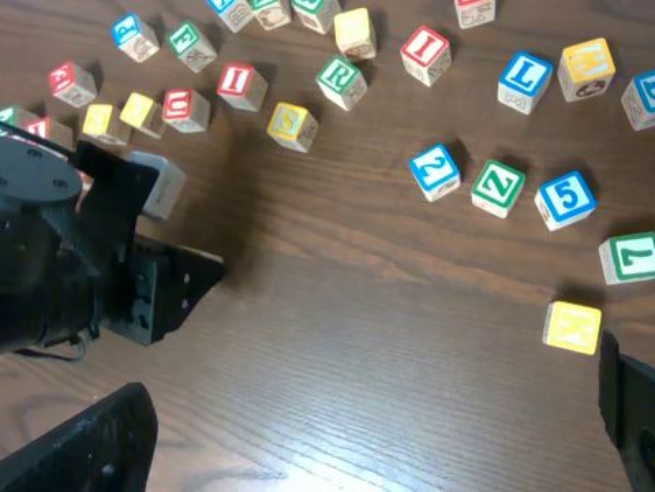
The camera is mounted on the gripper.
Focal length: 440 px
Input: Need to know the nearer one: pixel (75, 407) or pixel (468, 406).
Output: pixel (468, 406)
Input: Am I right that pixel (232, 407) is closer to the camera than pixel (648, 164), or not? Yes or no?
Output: No
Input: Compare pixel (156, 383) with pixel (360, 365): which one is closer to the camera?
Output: pixel (360, 365)
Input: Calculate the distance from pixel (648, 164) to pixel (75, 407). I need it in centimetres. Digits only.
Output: 54.7
